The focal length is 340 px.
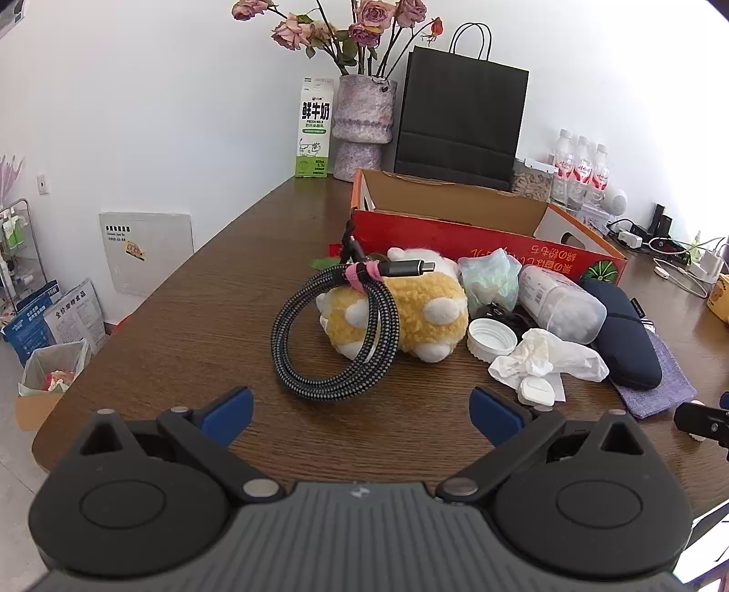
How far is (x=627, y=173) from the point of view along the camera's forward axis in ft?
2.233

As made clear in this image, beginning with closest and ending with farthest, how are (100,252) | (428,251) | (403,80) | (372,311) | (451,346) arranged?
(372,311)
(451,346)
(428,251)
(403,80)
(100,252)

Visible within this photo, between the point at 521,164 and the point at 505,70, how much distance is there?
0.212 metres

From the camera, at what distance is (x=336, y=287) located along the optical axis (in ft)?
0.741

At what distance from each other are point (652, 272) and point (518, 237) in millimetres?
521

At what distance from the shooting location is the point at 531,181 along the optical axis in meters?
0.653

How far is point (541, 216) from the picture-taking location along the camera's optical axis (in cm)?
50.9

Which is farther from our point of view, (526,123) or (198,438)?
(526,123)

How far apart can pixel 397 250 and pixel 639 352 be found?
0.798ft

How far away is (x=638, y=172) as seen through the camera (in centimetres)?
67.1

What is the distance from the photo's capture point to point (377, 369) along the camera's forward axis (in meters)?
0.185

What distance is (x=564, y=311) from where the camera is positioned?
0.254m

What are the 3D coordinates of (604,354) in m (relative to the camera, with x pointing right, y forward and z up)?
(0.211, 0.239, -0.044)

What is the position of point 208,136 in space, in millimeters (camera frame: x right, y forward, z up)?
(-413, 769, 452)

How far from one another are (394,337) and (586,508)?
0.487ft

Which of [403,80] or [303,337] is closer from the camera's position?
[303,337]

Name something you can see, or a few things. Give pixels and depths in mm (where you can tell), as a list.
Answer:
- coiled braided cable [333,337]
- black paper bag [460,123]: 613 mm
- milk carton [315,132]: 664 mm
- open red cardboard box [456,237]: 301 mm
- yellow plush toy [410,314]: 218 mm

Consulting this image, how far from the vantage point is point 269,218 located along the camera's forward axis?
467 mm
